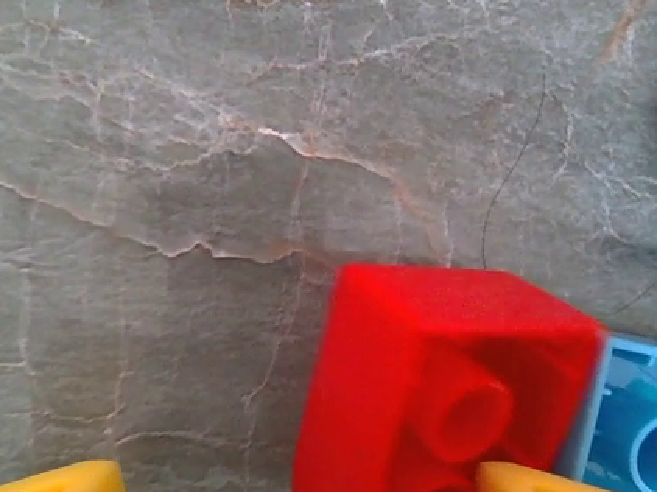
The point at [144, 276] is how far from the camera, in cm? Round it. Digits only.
10
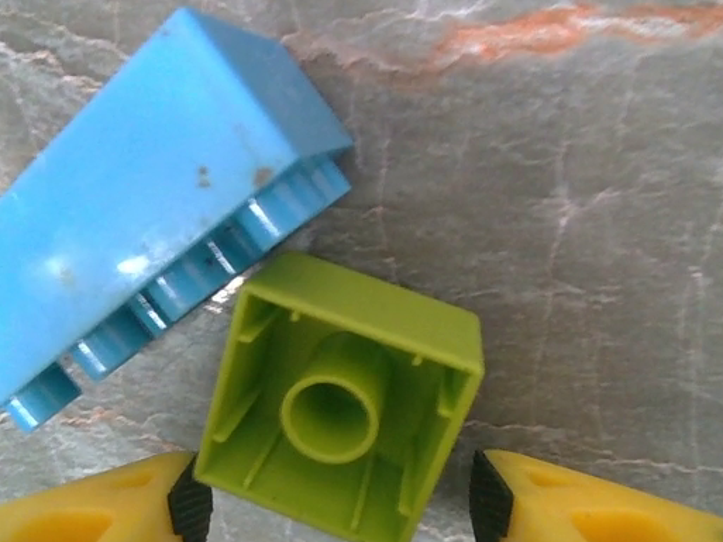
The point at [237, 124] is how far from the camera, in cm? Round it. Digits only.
6
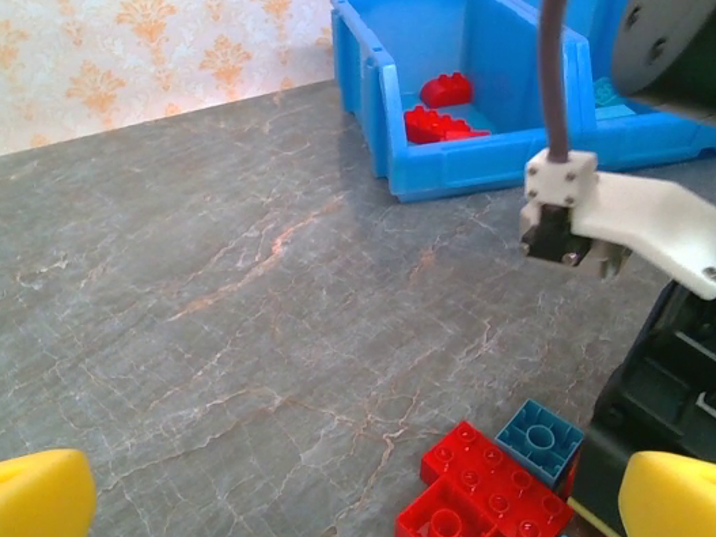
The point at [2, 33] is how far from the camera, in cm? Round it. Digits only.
50
